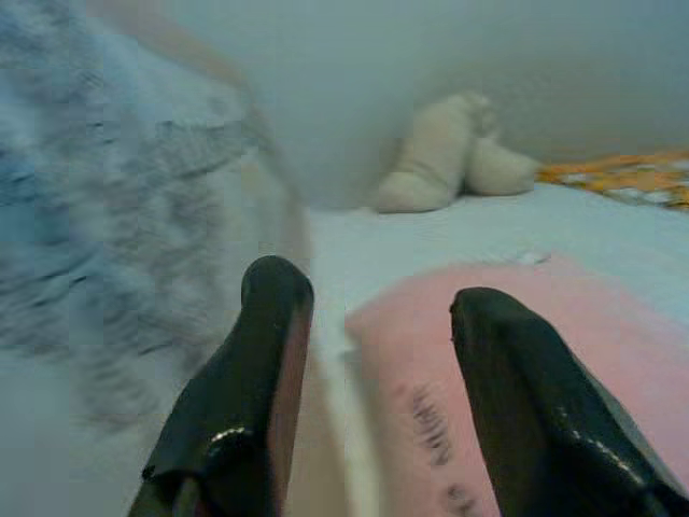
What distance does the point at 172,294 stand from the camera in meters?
0.296

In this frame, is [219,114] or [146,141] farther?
[219,114]

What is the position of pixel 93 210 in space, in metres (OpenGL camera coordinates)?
(-0.136, 0.027, -0.233)

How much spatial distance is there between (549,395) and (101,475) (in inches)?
6.55

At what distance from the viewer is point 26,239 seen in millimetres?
173

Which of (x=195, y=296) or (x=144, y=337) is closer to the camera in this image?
(x=144, y=337)

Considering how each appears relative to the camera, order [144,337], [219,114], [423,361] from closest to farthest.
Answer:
[144,337] → [423,361] → [219,114]

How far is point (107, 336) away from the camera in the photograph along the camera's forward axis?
0.663 feet

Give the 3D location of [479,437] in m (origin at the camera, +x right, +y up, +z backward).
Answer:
(0.026, -0.035, -0.086)

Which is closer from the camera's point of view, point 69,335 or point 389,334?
point 69,335

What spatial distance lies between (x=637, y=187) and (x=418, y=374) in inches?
45.03

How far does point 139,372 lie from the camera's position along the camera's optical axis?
0.717 feet

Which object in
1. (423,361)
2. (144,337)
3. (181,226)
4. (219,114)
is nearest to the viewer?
(144,337)

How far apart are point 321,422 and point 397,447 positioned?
0.179 metres

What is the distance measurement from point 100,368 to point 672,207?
1.153 meters

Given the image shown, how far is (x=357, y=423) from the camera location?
42.0 cm

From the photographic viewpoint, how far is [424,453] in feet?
0.757

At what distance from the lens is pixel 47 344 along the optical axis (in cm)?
16.5

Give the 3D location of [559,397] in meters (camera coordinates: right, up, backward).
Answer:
(0.030, -0.020, -0.063)

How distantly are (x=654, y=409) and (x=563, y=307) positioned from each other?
10.9 centimetres

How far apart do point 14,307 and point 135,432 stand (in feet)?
0.245

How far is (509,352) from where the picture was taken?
0.238 feet

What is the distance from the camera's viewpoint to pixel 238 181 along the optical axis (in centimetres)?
66.3
